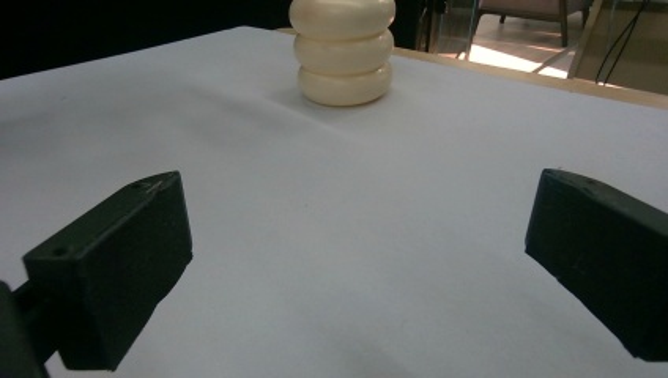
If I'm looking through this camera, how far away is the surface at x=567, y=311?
Around 15.7 cm.
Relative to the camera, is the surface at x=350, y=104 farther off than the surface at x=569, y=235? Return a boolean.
True
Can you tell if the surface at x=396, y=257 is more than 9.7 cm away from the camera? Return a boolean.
True
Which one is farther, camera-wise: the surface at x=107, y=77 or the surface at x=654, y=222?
The surface at x=107, y=77.
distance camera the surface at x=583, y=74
Around 129.0 cm.
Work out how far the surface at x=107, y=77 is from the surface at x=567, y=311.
Around 56.8 cm.
